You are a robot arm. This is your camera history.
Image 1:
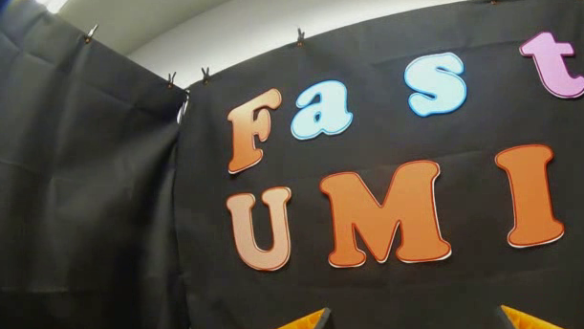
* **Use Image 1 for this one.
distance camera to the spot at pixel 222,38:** 160 cm.
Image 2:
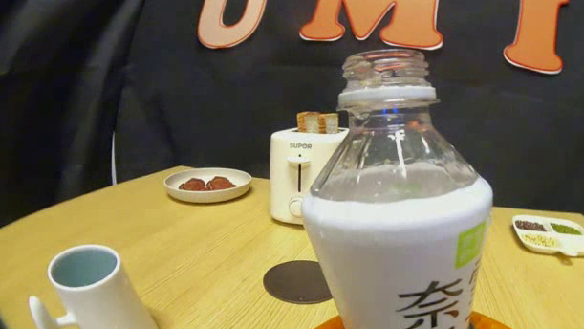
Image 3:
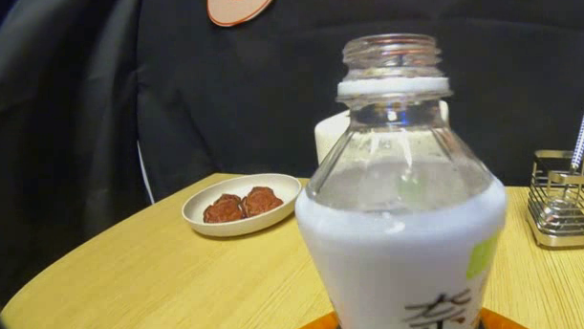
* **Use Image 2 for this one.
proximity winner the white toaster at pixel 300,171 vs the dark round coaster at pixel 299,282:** The dark round coaster.
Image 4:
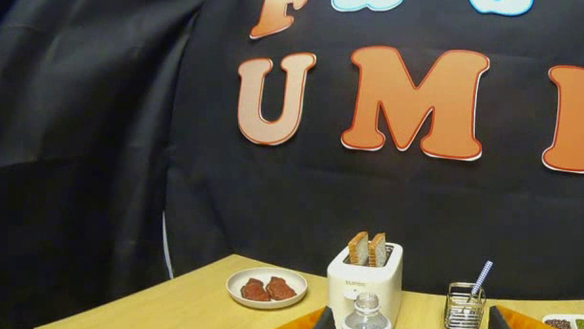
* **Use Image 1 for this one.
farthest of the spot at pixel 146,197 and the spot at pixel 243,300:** The spot at pixel 146,197.
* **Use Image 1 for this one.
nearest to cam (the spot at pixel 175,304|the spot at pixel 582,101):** The spot at pixel 582,101.
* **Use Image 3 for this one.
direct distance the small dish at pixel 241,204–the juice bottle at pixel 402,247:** 40 cm.
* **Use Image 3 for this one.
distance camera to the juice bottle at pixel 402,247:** 6 cm.
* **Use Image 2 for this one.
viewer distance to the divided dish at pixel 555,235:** 35 cm.
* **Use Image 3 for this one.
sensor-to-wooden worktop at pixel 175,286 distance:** 29 cm.
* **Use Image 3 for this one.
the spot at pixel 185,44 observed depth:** 71 cm.
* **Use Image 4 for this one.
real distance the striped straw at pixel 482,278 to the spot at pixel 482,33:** 60 cm.
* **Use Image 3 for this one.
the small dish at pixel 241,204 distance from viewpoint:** 44 cm.
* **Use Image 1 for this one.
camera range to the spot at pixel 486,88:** 68 cm.
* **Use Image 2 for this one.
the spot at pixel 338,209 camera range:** 8 cm.
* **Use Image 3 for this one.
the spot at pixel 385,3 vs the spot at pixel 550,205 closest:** The spot at pixel 550,205.
